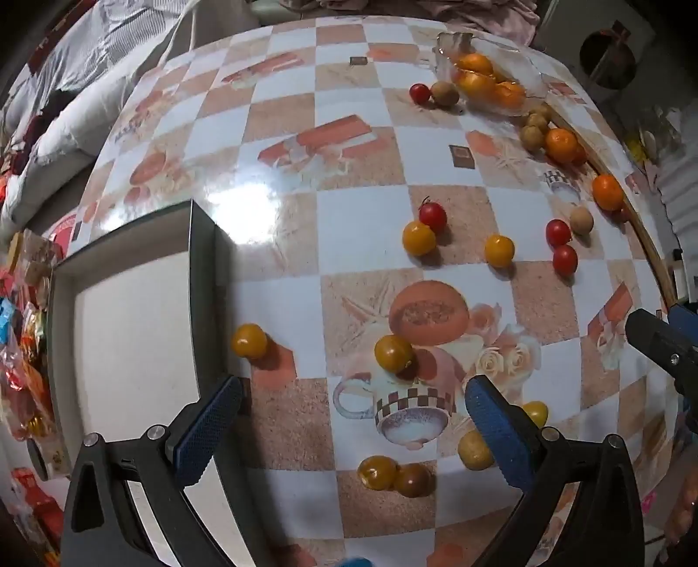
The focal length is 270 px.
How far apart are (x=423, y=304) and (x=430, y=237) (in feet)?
0.138

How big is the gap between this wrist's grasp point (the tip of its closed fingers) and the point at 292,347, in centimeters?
4.9

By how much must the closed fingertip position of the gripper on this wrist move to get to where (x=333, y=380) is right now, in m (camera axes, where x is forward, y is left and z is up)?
(0.028, 0.011, -0.015)

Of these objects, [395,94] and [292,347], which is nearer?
[292,347]

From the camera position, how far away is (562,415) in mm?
146

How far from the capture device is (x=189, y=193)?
187mm

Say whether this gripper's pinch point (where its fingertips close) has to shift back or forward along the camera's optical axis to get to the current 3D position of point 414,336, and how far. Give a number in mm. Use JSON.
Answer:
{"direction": "forward", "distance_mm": 32}

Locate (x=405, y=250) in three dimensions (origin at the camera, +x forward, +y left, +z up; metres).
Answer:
(0.173, -0.035, 0.031)

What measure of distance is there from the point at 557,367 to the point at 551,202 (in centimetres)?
14.1

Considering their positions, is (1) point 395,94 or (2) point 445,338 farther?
(1) point 395,94

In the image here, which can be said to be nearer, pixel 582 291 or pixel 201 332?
pixel 201 332

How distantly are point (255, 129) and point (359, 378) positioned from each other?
0.225 m

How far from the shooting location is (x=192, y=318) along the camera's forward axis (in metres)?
0.130

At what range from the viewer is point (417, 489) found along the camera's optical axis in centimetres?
12.6

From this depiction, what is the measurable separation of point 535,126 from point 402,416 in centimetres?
27.8

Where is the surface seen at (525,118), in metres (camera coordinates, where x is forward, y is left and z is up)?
(0.195, -0.187, 0.193)

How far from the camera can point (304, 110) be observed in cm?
20.0

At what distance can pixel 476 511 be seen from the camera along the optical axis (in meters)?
0.135

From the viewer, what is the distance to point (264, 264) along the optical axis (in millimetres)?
173

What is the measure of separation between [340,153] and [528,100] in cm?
18.9

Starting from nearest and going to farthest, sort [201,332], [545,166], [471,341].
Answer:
1. [201,332]
2. [471,341]
3. [545,166]

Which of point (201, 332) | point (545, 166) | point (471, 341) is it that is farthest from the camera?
point (545, 166)

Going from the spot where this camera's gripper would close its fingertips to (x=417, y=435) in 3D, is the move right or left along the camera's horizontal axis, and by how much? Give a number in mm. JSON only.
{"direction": "right", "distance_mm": 42}

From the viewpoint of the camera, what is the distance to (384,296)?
16.7cm

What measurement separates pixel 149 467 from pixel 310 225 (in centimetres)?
16.4

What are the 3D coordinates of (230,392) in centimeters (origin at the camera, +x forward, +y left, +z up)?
(9.7, 4.9, -3.8)

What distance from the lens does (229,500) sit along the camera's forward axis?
4.31 inches
